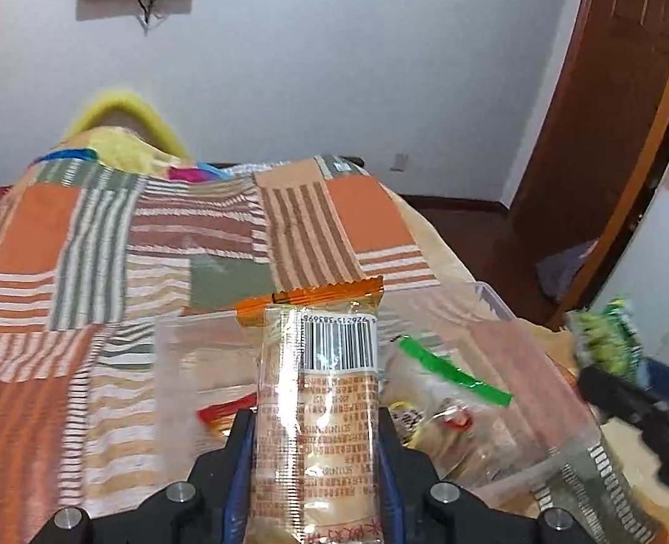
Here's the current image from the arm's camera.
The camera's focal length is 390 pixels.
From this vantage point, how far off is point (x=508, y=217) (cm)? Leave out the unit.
223.6

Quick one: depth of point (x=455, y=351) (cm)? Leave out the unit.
32.8

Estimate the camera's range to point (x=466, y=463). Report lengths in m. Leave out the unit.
0.208

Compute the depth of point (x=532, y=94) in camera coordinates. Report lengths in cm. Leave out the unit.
182.9

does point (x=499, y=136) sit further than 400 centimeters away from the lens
No.

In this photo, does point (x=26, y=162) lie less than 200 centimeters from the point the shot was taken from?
Yes.

